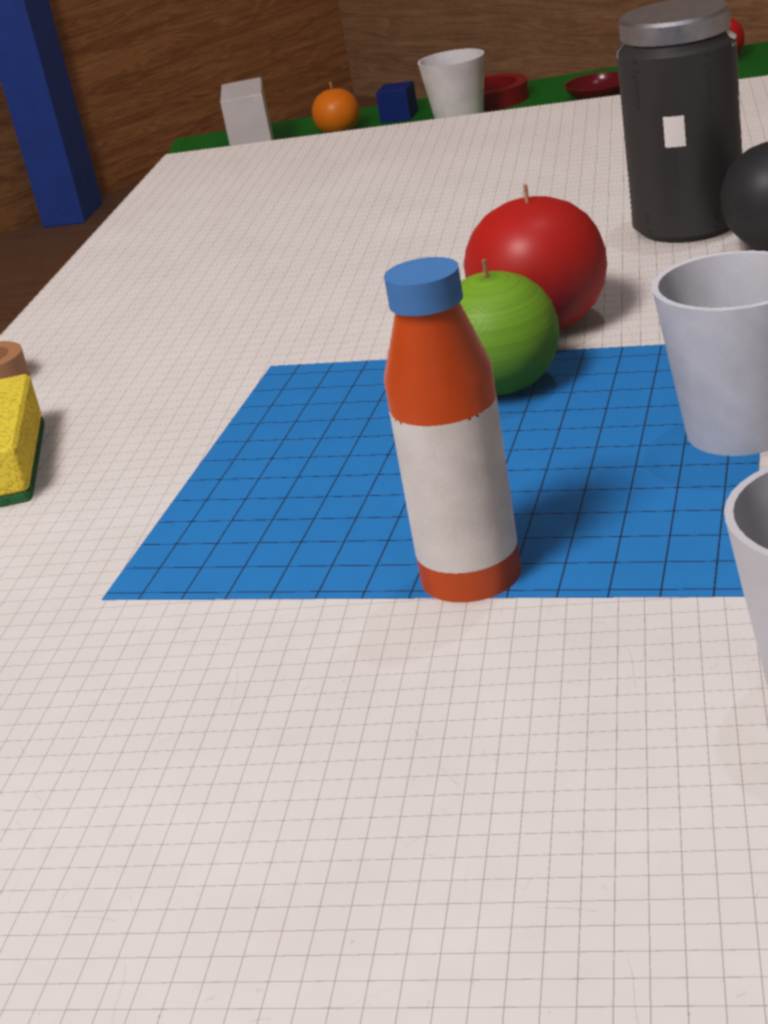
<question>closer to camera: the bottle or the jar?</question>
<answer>the bottle</answer>
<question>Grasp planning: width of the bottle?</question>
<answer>44mm</answer>
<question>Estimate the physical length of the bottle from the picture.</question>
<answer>147mm</answer>
